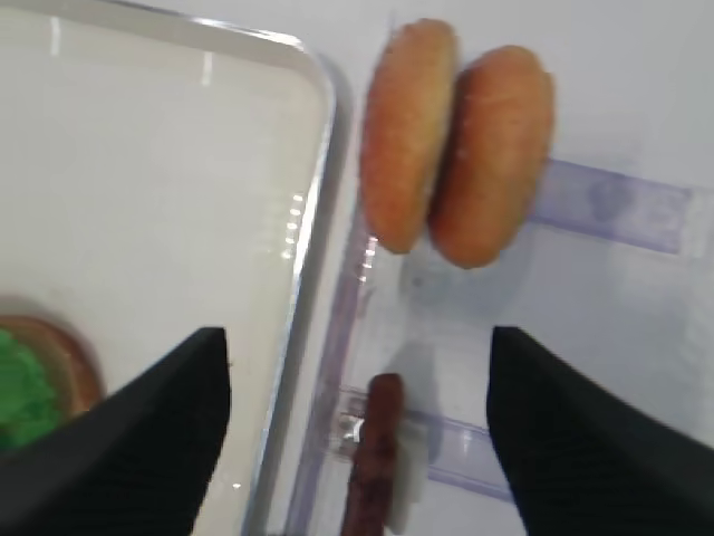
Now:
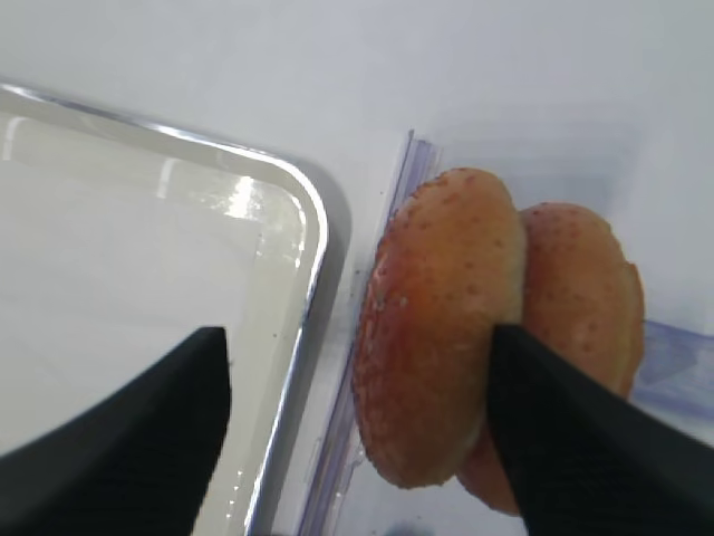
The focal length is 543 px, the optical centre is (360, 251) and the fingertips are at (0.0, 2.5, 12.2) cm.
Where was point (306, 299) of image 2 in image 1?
[320, 162]
